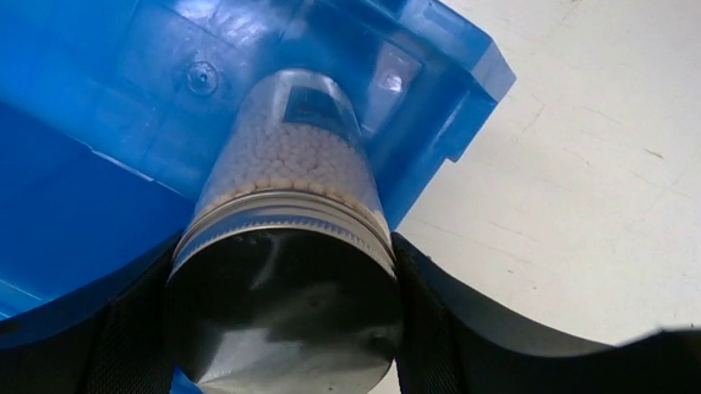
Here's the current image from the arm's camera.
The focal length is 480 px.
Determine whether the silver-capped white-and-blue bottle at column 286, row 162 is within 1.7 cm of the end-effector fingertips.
no
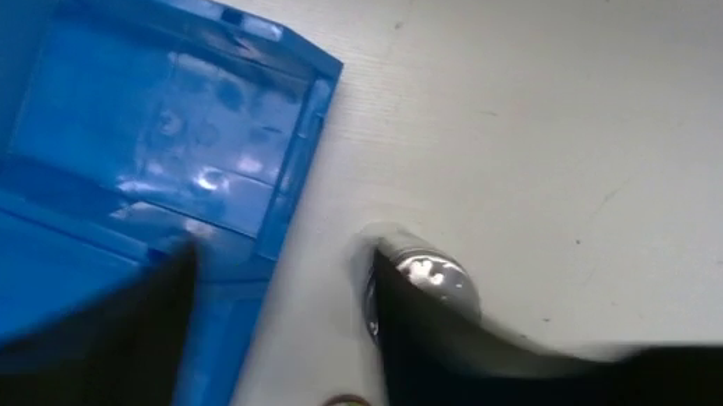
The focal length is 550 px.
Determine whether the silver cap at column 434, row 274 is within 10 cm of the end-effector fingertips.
no
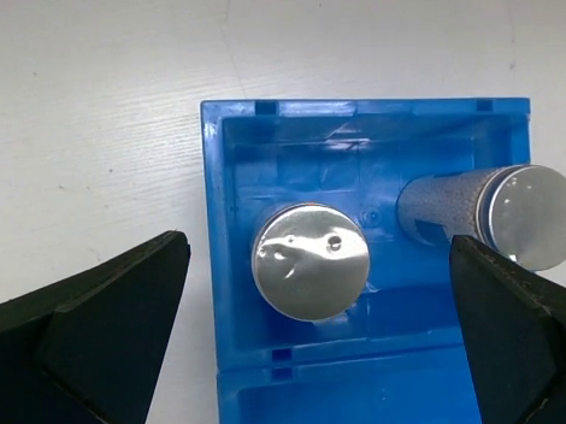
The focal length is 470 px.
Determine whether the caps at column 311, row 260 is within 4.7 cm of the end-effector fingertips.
no
